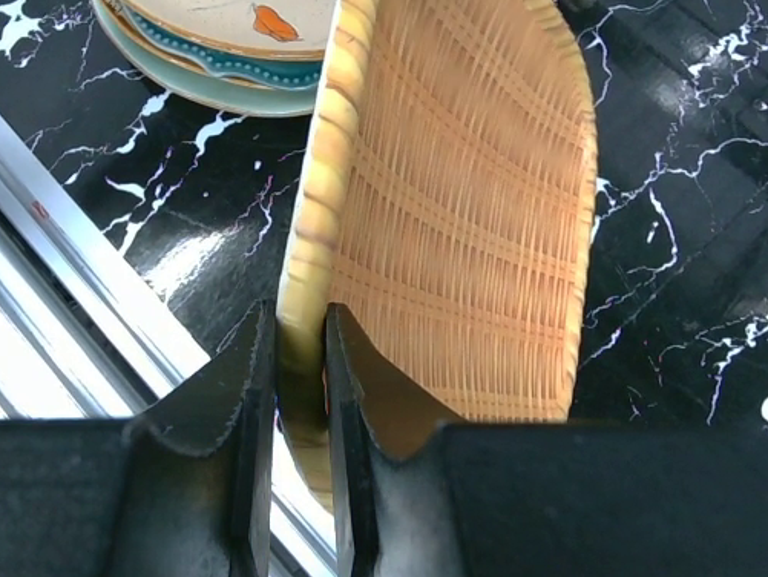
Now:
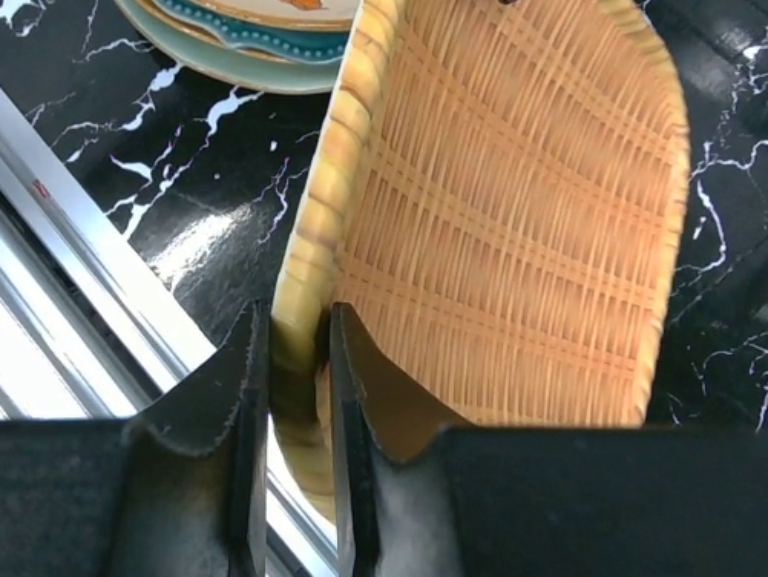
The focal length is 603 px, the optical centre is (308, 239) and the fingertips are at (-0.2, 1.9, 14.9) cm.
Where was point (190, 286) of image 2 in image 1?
[183, 297]
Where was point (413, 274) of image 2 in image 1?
[385, 266]
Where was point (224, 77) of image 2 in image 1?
[210, 103]
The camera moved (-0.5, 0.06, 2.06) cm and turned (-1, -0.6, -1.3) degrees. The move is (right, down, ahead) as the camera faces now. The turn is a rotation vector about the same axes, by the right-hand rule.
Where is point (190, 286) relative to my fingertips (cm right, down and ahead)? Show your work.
Same point in image 1: (183, 297)
Lens distortion: small
Without the rotation = (183, 297) rotated by (1, 0.6, 1.3) degrees = (189, 284)
Parallax in y = 284 - 286 = -2 px, too small to triangulate
Depth: about 27.7 cm
Right of the camera = (x - centre x) * depth / focal length = (190 - 308) * 27.7 / 603 = -5.4 cm
Down from the camera = (y - centre y) * depth / focal length = (286 - 239) * 27.7 / 603 = 2.2 cm
From the fingertips = (right, down, depth) - fingertips = (-5.4, 2.2, 27.7) - (-0.2, 1.9, 14.9) = (-5.2, 0.3, 12.8) cm
Is that point where the fingertips would close? no
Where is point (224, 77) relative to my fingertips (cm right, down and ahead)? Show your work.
Same point in image 1: (210, 103)
Lens distortion: small
Without the rotation = (210, 103) rotated by (1, 0.6, 1.3) degrees = (219, 90)
Parallax in y = 90 - 77 = 13 px
Pixels from centre = 90 - 239 = -149 px
Depth = (focal length * move down - pixels from centre * move ahead) / parallax = (603 * 0.06 - (-149) * 2.06) / 13 = (36.18 - (-306.94)) / 13 = 343.12 / 13 = 26.4 cm
Right of the camera = (x - centre x) * depth / focal length = (224 - 308) * 26.4 / 603 = -3.7 cm
Down from the camera = (y - centre y) * depth / focal length = (77 - 239) * 26.4 / 603 = -7.1 cm
From the fingertips = (right, down, depth) - fingertips = (-3.7, -7.1, 26.4) - (-0.2, 1.9, 14.9) = (-3.5, -9.0, 11.5) cm
Is that point where the fingertips would close? no
